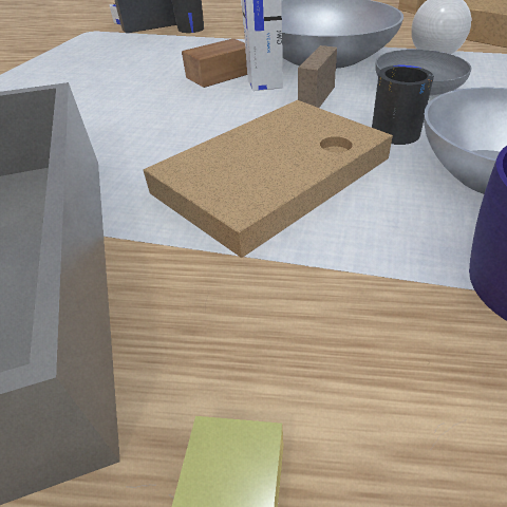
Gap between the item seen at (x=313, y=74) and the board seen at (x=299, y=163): 0.018 metres
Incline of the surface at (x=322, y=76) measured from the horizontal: 90°
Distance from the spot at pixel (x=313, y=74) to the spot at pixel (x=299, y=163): 0.109 metres
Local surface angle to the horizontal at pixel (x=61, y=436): 90°
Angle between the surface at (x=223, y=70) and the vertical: 0°
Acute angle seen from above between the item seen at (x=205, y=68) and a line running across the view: 36°
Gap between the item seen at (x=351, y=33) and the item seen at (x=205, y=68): 0.014 metres
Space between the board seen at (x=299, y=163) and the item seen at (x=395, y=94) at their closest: 0.017 metres
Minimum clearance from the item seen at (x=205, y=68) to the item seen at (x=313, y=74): 0.070 metres
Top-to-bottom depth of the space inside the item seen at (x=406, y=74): 0.036 metres
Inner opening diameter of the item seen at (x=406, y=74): 0.028 metres
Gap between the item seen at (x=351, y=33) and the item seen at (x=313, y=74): 0.010 metres
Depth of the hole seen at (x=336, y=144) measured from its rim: 0.007 metres
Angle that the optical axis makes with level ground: 43°
